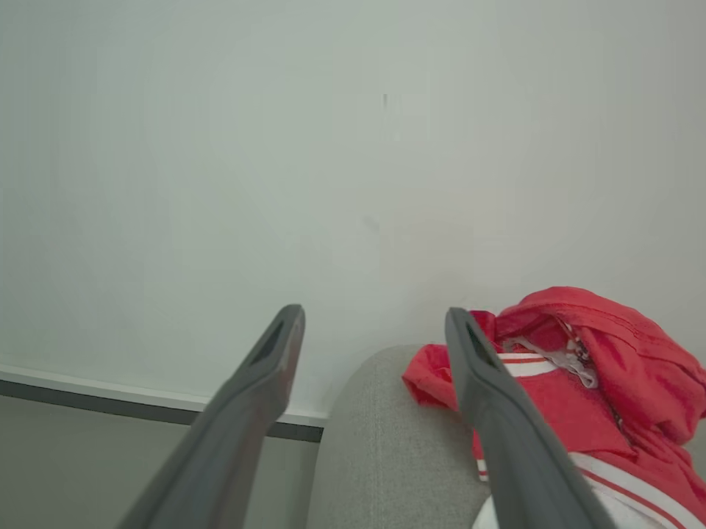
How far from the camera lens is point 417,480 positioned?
25.3 centimetres

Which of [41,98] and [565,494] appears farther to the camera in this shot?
[41,98]

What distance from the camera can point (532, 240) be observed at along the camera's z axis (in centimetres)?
49.8

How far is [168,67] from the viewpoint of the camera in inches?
17.46

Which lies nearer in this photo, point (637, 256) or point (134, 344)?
point (637, 256)

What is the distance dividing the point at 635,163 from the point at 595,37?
16.6cm

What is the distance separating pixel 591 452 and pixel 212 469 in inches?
9.90

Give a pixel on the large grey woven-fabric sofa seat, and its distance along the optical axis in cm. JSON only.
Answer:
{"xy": [379, 455], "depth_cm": 28.6}

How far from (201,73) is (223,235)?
0.196 metres

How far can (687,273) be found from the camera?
1.649ft

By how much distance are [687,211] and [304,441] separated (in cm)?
72.1

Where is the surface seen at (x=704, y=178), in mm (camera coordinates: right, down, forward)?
(480, -120, 452)

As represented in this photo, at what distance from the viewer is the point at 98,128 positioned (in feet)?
1.545

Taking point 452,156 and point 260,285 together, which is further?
point 260,285

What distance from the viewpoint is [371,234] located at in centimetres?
50.7

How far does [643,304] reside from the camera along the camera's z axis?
52.4 cm

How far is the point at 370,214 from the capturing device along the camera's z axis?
496 mm

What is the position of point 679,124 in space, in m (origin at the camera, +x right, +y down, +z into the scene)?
(0.418, -0.182, 0.432)
